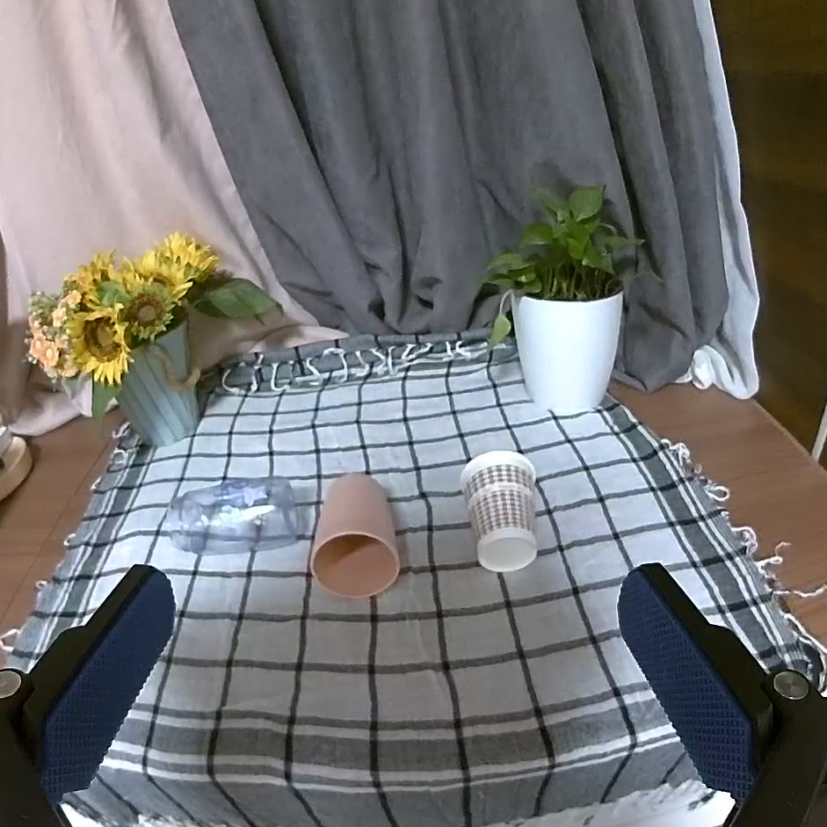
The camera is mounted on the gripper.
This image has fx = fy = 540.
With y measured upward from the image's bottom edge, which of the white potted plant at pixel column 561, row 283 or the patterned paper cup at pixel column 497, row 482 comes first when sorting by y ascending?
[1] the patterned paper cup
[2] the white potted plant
[1]
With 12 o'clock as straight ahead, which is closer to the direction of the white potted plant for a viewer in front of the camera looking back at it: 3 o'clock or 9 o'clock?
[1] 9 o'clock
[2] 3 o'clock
[1]
